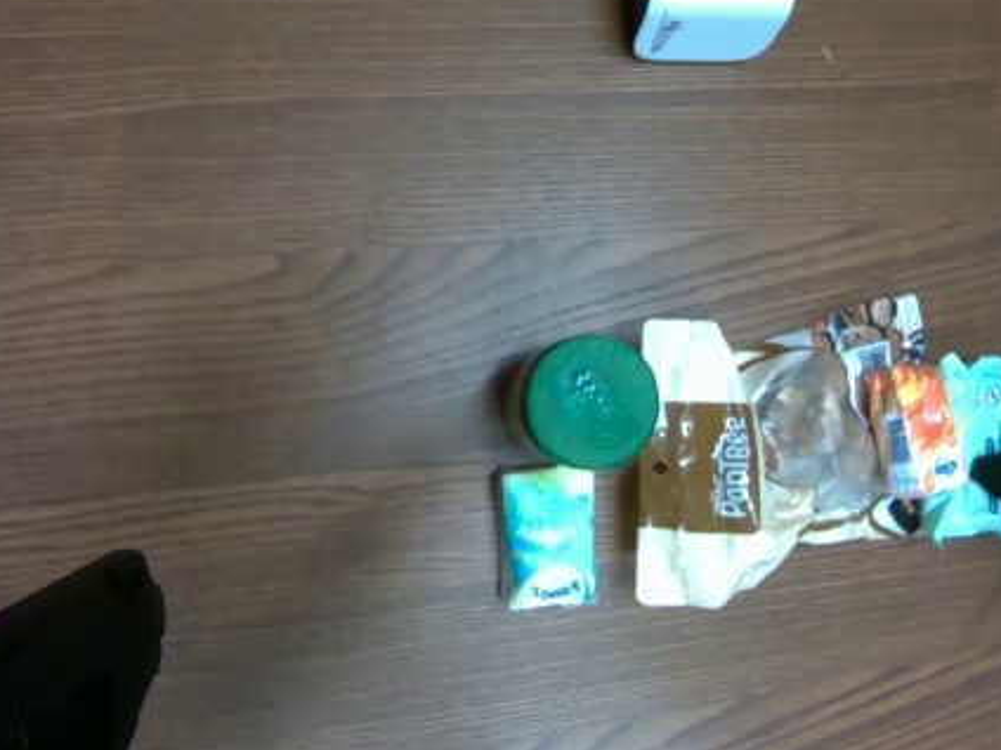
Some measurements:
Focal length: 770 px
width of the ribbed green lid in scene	6.6 cm.
